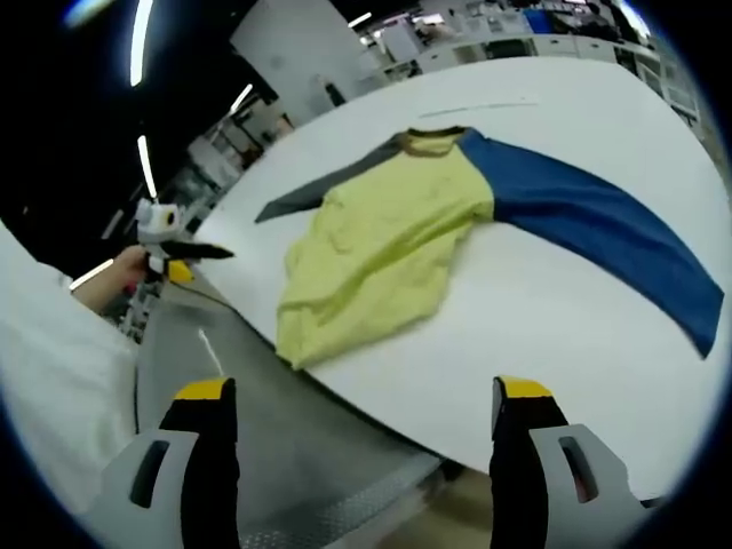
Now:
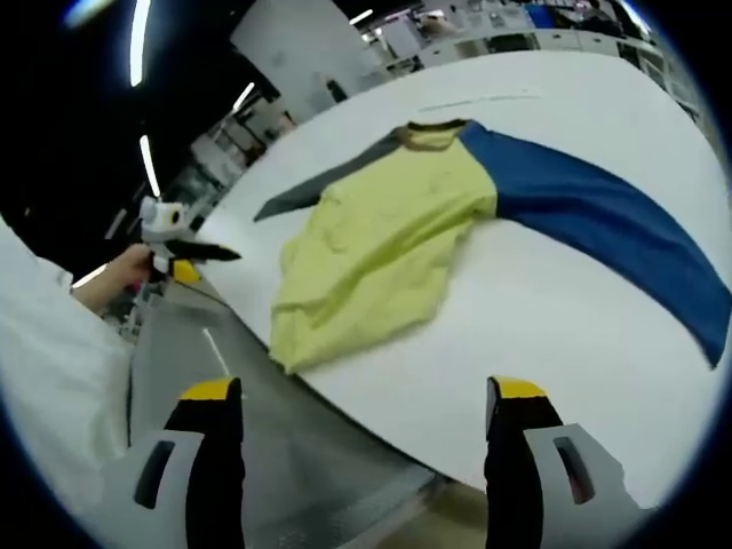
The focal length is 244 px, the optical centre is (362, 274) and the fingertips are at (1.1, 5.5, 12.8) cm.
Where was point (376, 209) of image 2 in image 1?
[379, 213]
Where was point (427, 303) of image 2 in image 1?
[429, 301]
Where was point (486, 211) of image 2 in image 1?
[484, 214]
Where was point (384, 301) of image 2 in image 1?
[389, 298]
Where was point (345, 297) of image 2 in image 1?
[352, 295]
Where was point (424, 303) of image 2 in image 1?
[427, 301]
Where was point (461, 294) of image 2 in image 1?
[461, 293]
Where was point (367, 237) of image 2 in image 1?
[371, 239]
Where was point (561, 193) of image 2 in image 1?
[554, 198]
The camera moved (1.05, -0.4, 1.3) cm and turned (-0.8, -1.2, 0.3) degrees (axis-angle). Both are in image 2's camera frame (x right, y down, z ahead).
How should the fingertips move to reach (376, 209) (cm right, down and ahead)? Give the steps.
Same point in image 1: (379, 213)
Lens distortion: small
Corrected for the turn = (379, 213) rotated by (0.8, 1.2, -0.3) degrees = (384, 209)
Disparity in x = 384 − 376 = 8 px, too small to triangulate
Depth ≈ 31.1 cm
Right of the camera ≈ 1.9 cm
Down from the camera ≈ -8.5 cm
Offset = (right, down, depth) − fingertips = (1.9, -8.5, 31.1) − (1.1, 5.5, 12.8) = (0.8, -14.0, 18.3) cm
Is that point where the fingertips would close? no
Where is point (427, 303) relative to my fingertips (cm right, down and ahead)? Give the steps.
Same point in image 1: (429, 301)
Lens distortion: small
Corrected for the turn = (429, 301) rotated by (0.8, 1.2, -0.3) degrees = (435, 297)
Disparity in x = 435 − 427 = 8 px, too small to triangulate
Depth ≈ 19.2 cm
Right of the camera ≈ 5.3 cm
Down from the camera ≈ 2.4 cm
Offset = (right, down, depth) − fingertips = (5.3, 2.4, 19.2) − (1.1, 5.5, 12.8) = (4.2, -3.1, 6.4) cm
Is that point where the fingertips would close? no
